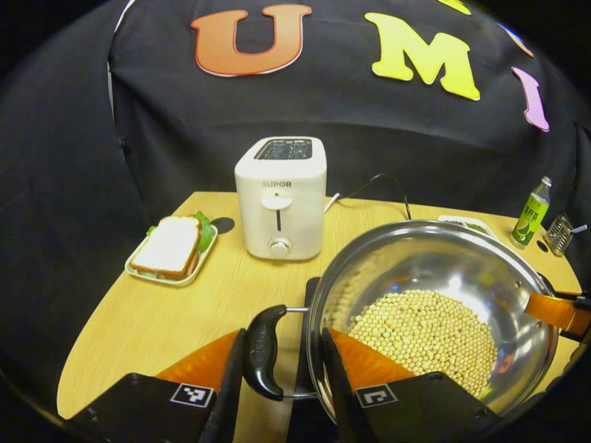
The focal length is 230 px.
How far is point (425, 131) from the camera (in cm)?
46.7
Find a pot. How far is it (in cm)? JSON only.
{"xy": [414, 254], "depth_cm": 22.5}
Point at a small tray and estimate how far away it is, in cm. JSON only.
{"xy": [133, 272], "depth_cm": 30.0}
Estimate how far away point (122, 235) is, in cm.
55.8
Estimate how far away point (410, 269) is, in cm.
22.8
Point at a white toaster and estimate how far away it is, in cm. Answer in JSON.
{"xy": [281, 167], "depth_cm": 27.2}
